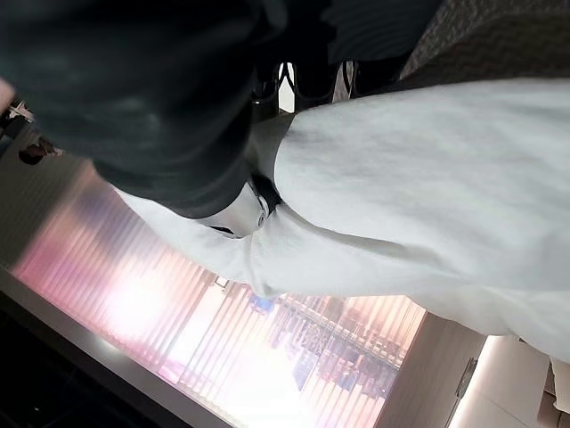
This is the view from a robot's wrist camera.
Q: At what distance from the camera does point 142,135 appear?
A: 0.120 m
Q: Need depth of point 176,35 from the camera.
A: 0.104 m
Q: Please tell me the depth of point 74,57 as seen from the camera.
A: 0.101 m
